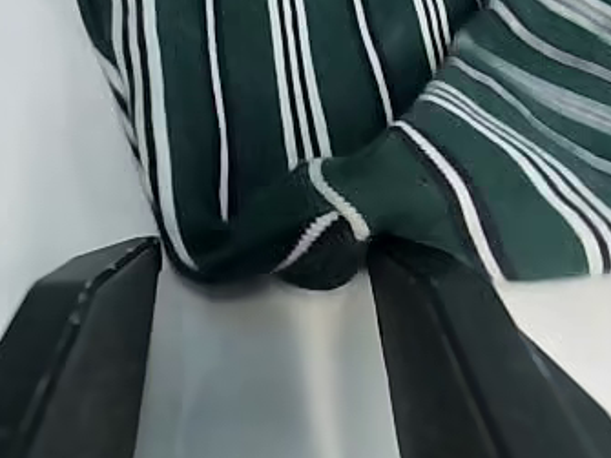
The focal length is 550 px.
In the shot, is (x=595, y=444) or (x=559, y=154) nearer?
(x=595, y=444)

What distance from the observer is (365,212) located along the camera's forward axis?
99 millimetres

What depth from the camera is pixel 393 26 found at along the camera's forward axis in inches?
5.52

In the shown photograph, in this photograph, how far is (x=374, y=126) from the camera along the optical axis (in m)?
0.123

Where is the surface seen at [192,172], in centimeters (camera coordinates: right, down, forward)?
(-2.3, -1.1, 10.8)

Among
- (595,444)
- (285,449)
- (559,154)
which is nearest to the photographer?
(595,444)

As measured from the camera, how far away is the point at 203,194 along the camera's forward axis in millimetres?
107

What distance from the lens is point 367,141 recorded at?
0.394 feet

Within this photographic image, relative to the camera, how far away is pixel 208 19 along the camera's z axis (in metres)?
0.122

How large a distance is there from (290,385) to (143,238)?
3.7 cm

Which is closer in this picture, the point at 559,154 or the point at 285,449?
the point at 285,449

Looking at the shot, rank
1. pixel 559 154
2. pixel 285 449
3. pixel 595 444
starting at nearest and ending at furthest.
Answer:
1. pixel 595 444
2. pixel 285 449
3. pixel 559 154

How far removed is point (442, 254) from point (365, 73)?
0.061 metres

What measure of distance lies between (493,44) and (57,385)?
0.429 feet

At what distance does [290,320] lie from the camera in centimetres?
10.1

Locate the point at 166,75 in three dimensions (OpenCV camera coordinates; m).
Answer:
(-0.029, -0.032, 0.115)

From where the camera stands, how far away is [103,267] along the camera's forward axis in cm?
7.4

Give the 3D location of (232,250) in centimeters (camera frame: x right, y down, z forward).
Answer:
(-1.3, 0.4, 10.1)

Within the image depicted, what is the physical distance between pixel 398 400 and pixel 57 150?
78 mm

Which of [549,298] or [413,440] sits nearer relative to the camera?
[413,440]

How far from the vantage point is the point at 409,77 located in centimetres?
13.4

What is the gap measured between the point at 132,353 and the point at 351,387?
0.133 ft

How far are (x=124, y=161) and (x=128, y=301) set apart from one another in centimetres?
4.1
